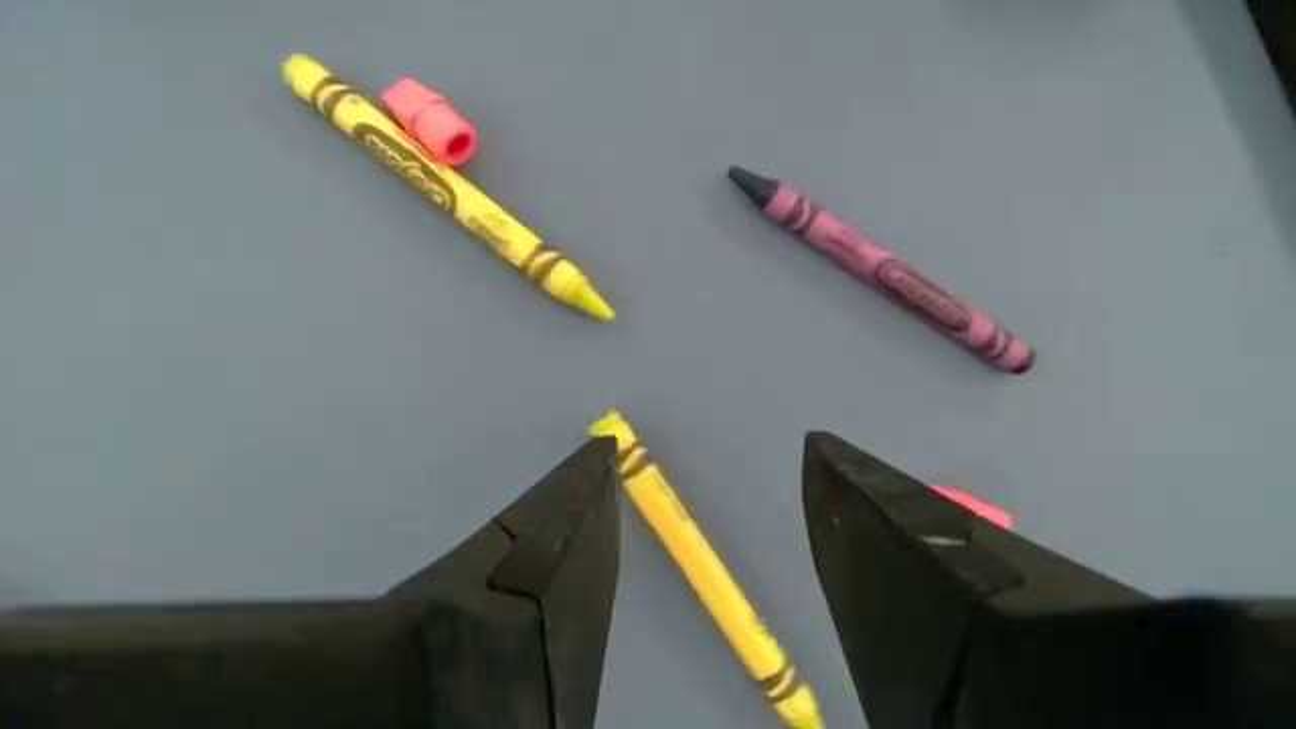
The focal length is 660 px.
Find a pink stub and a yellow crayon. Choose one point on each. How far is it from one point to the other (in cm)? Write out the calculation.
Pink stub: pixel (428, 118), depth ≈ 15.3 cm
Yellow crayon: pixel (699, 568), depth ≈ 15.1 cm
Difference across the image ≈ 12.1 cm
Depth difference = 15.3 - 15.1 = 0.2 cm
Total distance = sqrt(difference across the image^2 + depth difference^2) = sqrt(12.1^2 + 0.2^2) = 12.1 cm
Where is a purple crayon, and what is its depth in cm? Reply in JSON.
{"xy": [881, 268], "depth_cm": 17.8}
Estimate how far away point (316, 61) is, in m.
0.163
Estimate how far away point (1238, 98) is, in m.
0.220
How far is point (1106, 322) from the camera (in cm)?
19.5
